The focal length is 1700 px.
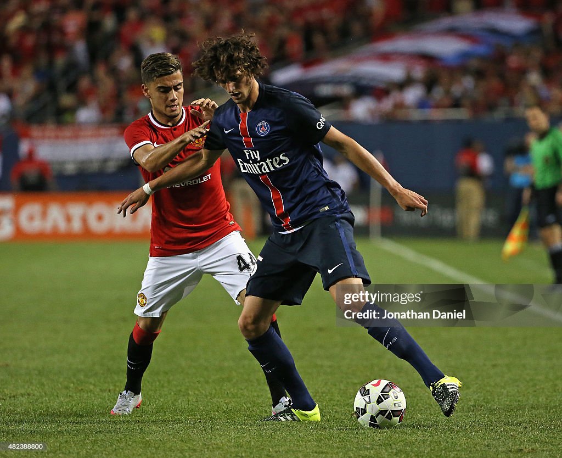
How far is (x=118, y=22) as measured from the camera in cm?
5050

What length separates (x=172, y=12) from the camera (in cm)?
4991

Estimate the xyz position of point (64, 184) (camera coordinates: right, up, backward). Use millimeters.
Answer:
(-5436, 1123, -42625)

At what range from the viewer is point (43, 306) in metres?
21.1

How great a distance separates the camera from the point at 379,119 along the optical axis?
138ft

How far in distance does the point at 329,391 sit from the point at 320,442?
324cm

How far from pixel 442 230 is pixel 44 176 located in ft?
32.7

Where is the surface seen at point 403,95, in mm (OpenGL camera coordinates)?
(3037, 3323, -42219)

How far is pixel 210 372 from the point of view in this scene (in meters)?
13.7

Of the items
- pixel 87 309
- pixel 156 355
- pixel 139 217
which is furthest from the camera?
pixel 139 217

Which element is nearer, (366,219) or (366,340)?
(366,340)

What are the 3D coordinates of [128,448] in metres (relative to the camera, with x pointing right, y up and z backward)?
(-0.79, -1.13, -8.76)

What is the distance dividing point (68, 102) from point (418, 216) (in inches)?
418

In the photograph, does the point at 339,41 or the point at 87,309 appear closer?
the point at 87,309

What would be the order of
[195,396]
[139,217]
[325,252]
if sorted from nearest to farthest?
[325,252]
[195,396]
[139,217]

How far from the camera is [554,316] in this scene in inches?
750

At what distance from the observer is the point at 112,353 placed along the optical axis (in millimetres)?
15406

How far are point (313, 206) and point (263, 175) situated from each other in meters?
0.36

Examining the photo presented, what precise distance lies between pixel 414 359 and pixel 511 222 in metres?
30.0

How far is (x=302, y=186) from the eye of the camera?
10016 mm

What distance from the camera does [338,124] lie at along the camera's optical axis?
41.6m

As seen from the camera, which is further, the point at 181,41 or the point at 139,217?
the point at 181,41

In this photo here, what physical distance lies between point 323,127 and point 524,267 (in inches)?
760
